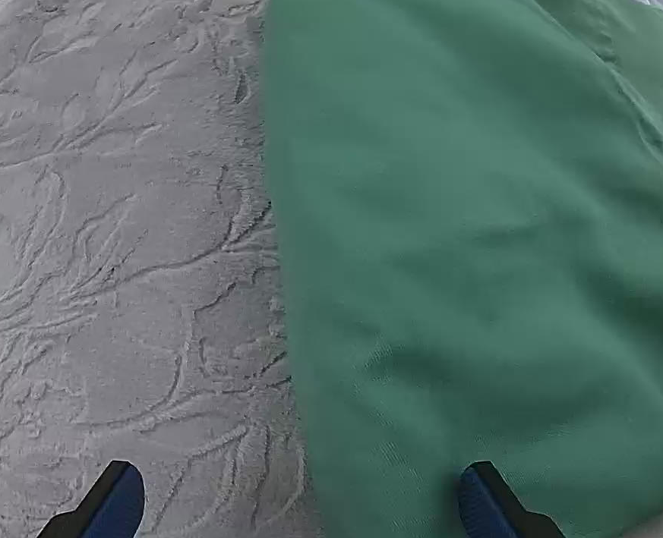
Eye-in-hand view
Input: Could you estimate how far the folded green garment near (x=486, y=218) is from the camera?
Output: From where the picture was taken, the folded green garment near (x=486, y=218) is about 5.7 inches away.
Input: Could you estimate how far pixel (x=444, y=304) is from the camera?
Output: From where the picture was taken, pixel (x=444, y=304) is about 5.3 inches away.
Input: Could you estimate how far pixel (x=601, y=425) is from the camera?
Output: From where the picture was taken, pixel (x=601, y=425) is about 5.4 inches away.
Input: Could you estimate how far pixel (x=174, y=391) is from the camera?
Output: From where the picture was taken, pixel (x=174, y=391) is about 5.7 inches away.
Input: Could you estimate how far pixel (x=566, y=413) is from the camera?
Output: From where the picture was taken, pixel (x=566, y=413) is about 5.3 inches away.
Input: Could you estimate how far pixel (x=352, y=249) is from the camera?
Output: From where the picture was taken, pixel (x=352, y=249) is about 5.2 inches away.
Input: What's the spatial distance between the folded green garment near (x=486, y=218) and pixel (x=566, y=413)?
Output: Straight-line distance, the folded green garment near (x=486, y=218) to pixel (x=566, y=413): 2.7 inches.
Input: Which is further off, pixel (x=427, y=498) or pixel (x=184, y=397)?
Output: Between pixel (x=427, y=498) and pixel (x=184, y=397), the more distant from the lens is pixel (x=184, y=397).
